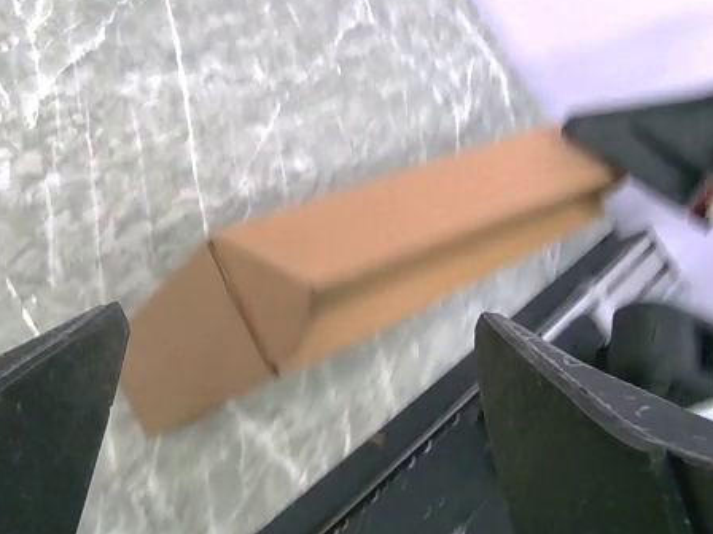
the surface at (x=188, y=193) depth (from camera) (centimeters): 44
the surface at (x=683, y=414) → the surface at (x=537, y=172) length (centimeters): 25
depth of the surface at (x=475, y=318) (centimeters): 56
